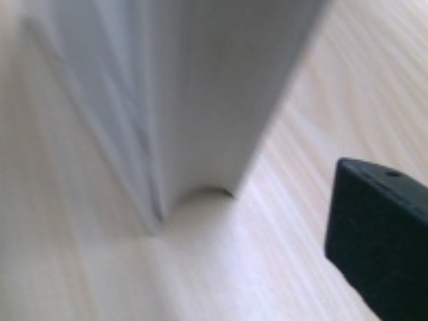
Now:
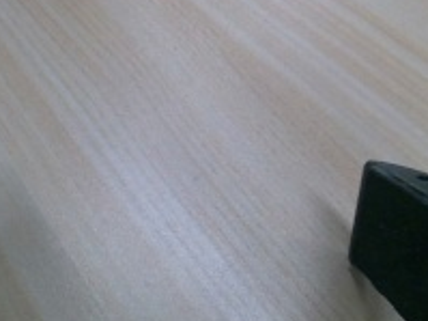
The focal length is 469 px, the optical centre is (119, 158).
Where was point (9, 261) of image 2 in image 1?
[83, 274]
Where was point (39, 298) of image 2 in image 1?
[94, 296]
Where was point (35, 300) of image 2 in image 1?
[91, 297]
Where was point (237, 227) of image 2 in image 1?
[202, 288]
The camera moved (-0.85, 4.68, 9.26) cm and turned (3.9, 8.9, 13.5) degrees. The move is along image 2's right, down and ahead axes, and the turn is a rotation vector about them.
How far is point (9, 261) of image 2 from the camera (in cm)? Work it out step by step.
Same point in image 1: (83, 274)
Lens distortion: small
Corrected for the turn = (83, 274) rotated by (-3.9, -8.9, -13.5) degrees = (41, 325)
Parallax in y = 325 - 261 = 64 px
Pixels from centre = 325 - 158 = 167 px
Depth = (focal length * move down - pixels from centre * move ahead) / parallax = (469 * 4.68 - 167 * 9.26) / 64 = (2194.92 - 1546.42) / 64 = 648.5 / 64 = 10.1 cm
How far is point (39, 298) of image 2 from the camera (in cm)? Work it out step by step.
Same point in image 1: (94, 296)
Lens distortion: small
Corrected for the turn = (94, 296) rotated by (-3.9, -8.9, -13.5) degrees = (57, 345)
Parallax in y = 345 - 298 = 47 px
Pixels from centre = 345 - 158 = 187 px
Depth = (focal length * move down - pixels from centre * move ahead) / parallax = (469 * 4.68 - 187 * 9.26) / 47 = (2194.92 - 1731.62) / 47 = 463.3 / 47 = 9.9 cm
